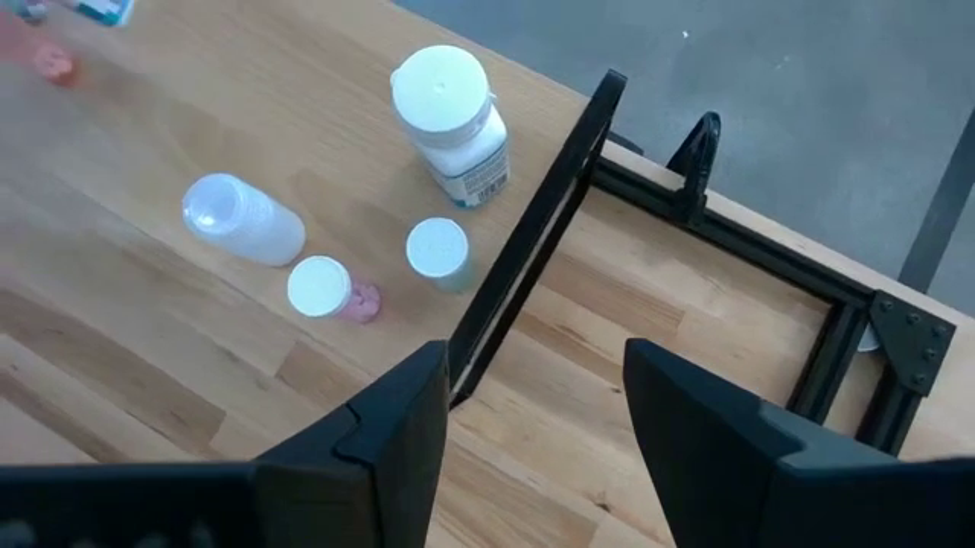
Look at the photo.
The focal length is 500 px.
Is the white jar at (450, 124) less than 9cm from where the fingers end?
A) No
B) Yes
A

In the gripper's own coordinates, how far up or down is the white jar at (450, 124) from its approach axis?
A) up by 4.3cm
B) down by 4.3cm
A

